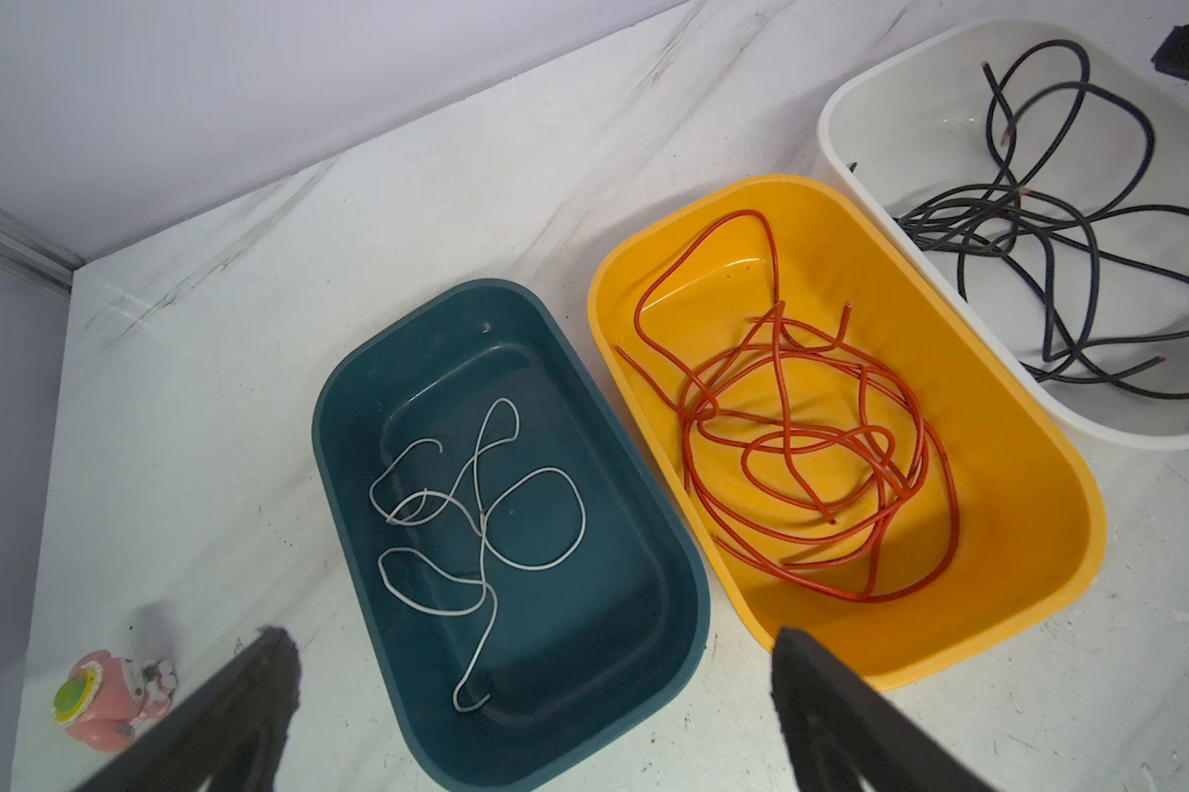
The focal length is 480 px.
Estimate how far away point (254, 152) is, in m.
0.48
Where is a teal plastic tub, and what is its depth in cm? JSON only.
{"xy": [595, 645], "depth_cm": 27.7}
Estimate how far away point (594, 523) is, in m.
0.30
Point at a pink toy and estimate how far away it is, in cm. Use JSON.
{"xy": [113, 695], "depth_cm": 28.6}
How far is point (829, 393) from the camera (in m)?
0.30
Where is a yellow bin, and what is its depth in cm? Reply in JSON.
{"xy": [1031, 510], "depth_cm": 22.5}
